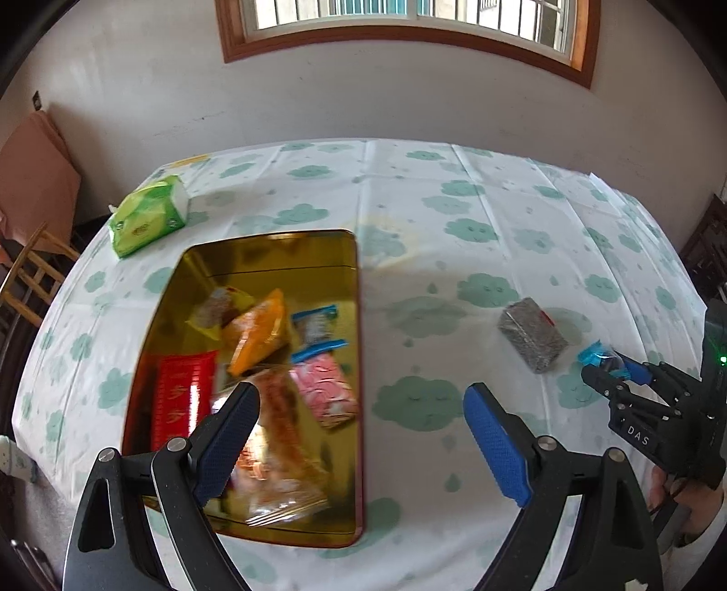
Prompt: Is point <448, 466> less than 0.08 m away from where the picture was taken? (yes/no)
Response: no

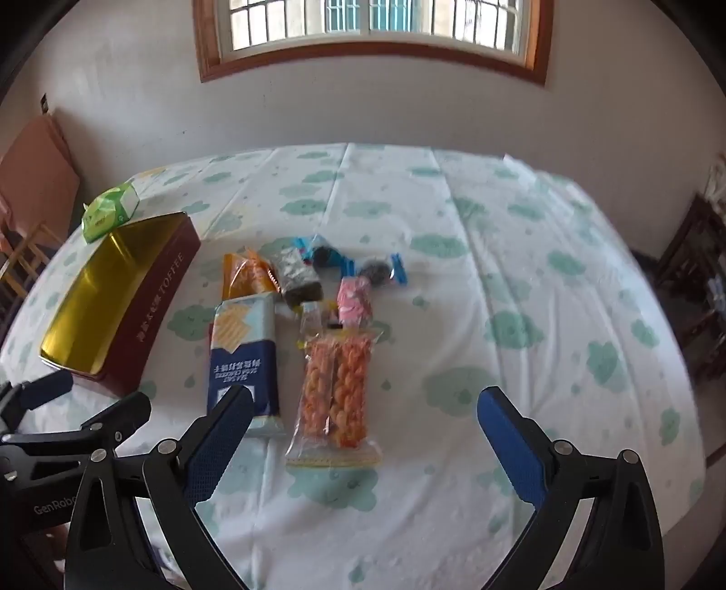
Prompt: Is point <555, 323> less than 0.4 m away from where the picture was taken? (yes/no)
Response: yes

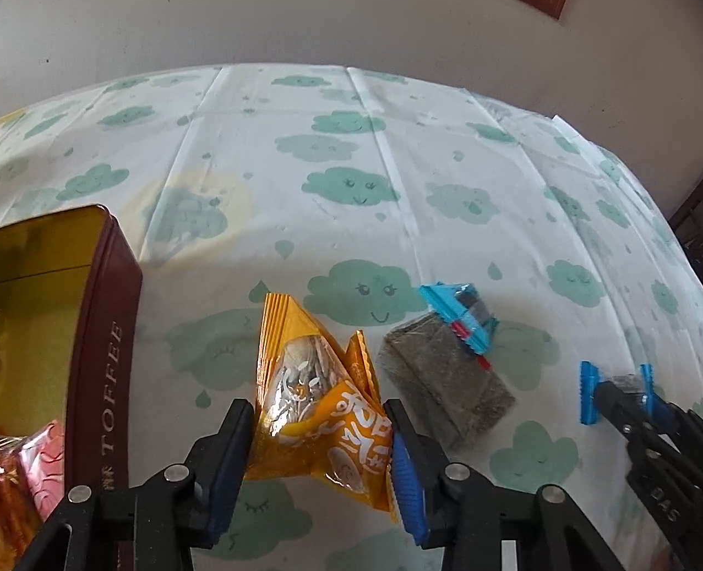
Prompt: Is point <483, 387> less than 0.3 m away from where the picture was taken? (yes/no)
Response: yes

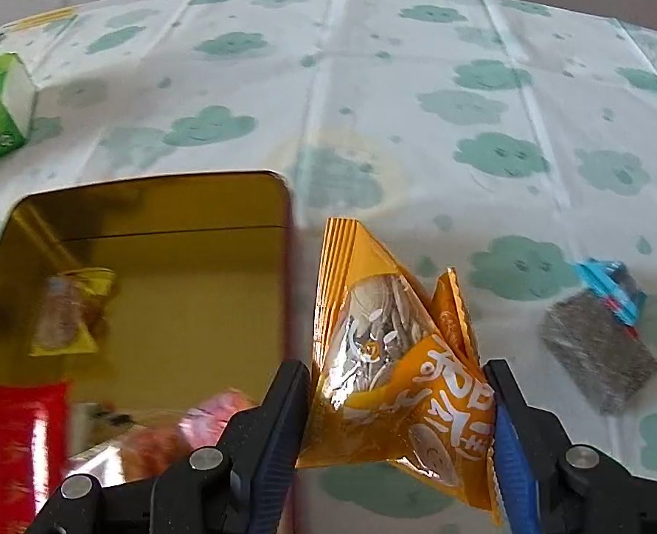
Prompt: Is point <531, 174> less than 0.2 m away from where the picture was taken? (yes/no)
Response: no

